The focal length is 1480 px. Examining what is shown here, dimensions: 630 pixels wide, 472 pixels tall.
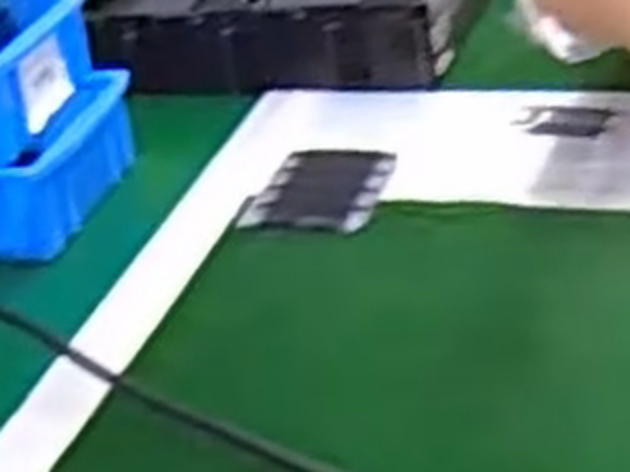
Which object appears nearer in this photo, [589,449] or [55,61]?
[589,449]

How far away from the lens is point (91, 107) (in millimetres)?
898

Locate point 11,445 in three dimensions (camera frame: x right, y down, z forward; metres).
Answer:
(-0.147, 0.101, 0.715)

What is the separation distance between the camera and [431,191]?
2.836ft

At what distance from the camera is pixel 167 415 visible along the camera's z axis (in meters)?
0.663

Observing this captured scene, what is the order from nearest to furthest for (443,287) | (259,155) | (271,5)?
(443,287)
(259,155)
(271,5)

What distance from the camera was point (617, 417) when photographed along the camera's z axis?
2.165ft

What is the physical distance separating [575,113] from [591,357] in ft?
0.832

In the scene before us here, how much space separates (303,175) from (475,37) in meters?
0.258

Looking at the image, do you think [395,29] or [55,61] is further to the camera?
[395,29]

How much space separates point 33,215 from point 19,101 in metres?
0.066

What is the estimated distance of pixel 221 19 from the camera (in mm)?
1015

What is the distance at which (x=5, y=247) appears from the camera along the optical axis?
0.851 meters

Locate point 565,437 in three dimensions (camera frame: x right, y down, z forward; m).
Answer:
(0.109, 0.088, 0.653)

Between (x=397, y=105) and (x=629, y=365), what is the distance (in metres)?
0.313

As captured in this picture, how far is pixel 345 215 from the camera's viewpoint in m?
0.843

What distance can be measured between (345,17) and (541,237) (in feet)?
0.867

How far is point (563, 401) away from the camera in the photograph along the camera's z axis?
67.3cm

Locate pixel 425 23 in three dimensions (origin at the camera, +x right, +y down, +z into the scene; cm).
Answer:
(7.3, -14.2, 98.3)

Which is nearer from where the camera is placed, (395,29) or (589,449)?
(589,449)

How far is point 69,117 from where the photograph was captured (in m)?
0.888

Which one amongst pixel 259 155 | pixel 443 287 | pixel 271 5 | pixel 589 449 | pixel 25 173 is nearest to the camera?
pixel 589 449

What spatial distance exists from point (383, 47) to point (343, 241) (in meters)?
0.224
